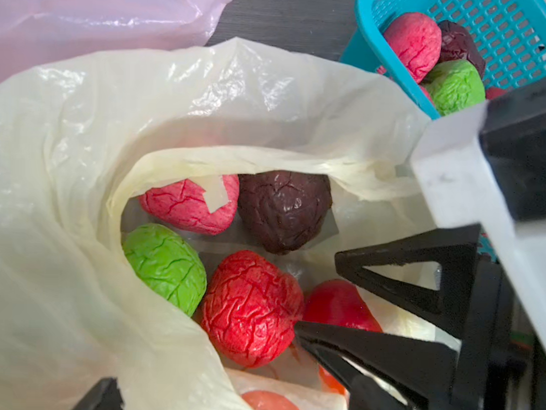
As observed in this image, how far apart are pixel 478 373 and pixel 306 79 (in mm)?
137

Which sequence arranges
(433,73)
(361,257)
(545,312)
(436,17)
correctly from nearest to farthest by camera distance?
(545,312), (361,257), (433,73), (436,17)

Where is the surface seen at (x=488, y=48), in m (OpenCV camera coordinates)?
(0.248, -0.172, 0.436)

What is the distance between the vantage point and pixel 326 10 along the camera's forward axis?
1.306ft

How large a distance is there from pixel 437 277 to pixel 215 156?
13.3 cm

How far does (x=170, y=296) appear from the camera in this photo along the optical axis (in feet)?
0.56

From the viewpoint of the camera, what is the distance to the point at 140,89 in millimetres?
146

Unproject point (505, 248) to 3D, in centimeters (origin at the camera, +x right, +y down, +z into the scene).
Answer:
(6.6, 1.2, 10.7)

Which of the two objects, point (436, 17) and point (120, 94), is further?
point (436, 17)

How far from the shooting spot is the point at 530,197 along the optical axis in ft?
0.33

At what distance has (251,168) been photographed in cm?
17.1

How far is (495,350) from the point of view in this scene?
0.13m

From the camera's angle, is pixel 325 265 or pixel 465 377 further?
pixel 325 265

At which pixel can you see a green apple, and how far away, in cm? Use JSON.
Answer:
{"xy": [164, 269], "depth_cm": 17.2}

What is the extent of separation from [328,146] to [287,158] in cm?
2.2

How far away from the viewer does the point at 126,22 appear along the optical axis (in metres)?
0.17

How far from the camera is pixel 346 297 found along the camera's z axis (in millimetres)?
227

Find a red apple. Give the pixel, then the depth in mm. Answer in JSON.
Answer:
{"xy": [253, 309], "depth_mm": 190}
